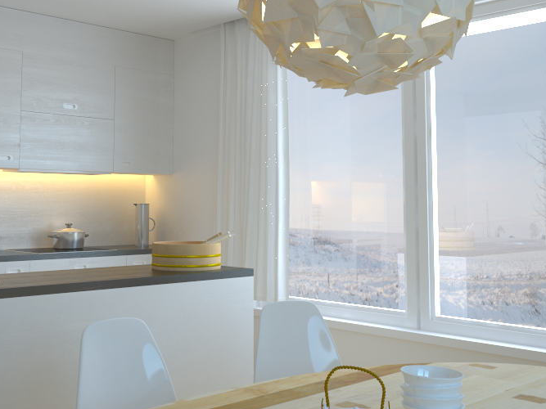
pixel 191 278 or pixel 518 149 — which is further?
pixel 518 149

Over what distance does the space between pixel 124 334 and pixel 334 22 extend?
4.55ft

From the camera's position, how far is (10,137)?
16.5 ft

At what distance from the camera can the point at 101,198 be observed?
6024 millimetres

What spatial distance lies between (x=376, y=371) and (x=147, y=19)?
3.67 meters

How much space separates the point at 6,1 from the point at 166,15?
3.74 feet

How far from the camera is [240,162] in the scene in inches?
214

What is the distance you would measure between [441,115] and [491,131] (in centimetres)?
34

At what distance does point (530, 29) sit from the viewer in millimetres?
4053

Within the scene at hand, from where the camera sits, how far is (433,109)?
4477mm

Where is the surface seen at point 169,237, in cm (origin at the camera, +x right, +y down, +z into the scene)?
(-87, 28, 611)

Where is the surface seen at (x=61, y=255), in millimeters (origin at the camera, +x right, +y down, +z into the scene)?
(-1500, 364, 5112)

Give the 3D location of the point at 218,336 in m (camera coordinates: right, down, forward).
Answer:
(-0.28, 0.68, 3.78)

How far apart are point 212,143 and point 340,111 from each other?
4.05 ft

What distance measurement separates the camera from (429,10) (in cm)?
167

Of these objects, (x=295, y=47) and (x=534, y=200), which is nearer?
(x=295, y=47)

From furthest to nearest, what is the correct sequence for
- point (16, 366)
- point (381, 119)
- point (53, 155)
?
point (53, 155) → point (381, 119) → point (16, 366)

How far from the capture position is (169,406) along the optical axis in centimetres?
208

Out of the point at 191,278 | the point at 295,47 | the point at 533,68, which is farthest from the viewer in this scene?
the point at 533,68

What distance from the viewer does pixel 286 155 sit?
516cm

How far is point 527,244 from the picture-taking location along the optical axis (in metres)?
4.09

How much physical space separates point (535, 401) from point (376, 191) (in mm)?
2641

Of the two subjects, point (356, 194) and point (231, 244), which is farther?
point (231, 244)
